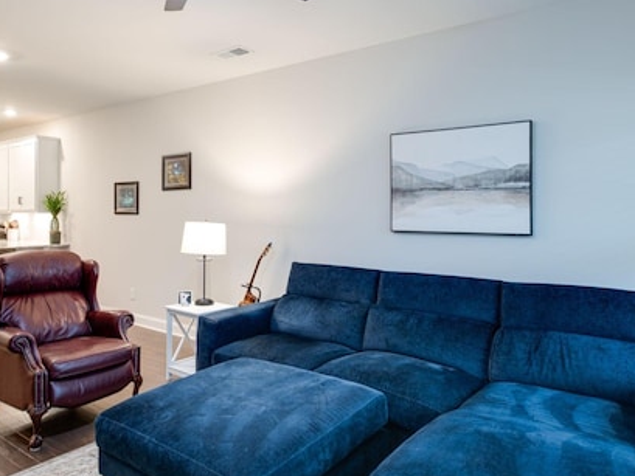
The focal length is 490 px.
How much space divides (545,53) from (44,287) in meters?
3.67

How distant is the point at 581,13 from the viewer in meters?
2.85

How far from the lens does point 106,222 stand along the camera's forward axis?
19.1 feet

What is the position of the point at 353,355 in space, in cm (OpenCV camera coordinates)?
(21, 69, 293)

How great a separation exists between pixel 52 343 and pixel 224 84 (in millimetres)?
2700

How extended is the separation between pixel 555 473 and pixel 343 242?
244cm

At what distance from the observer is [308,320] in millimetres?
3381

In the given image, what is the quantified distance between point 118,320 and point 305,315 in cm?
128

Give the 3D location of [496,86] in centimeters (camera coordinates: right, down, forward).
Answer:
(115, -99, 315)

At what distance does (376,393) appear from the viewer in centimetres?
232

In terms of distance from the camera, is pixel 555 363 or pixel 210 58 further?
pixel 210 58

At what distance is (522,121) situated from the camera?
9.99 feet

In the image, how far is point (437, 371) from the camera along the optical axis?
267 centimetres

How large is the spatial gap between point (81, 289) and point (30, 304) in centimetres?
40

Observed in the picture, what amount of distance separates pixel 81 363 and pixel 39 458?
52 cm

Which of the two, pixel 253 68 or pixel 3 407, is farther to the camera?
pixel 253 68

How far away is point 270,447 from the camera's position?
1.79 metres

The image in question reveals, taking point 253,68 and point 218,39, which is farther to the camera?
point 253,68

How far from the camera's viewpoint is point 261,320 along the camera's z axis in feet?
11.5

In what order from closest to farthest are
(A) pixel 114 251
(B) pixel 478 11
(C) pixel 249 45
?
1. (B) pixel 478 11
2. (C) pixel 249 45
3. (A) pixel 114 251

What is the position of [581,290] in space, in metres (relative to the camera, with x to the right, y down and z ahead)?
(1.40, 0.27, 2.66)

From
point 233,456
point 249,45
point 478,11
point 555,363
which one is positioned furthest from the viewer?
point 249,45

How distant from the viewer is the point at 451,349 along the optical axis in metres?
2.82
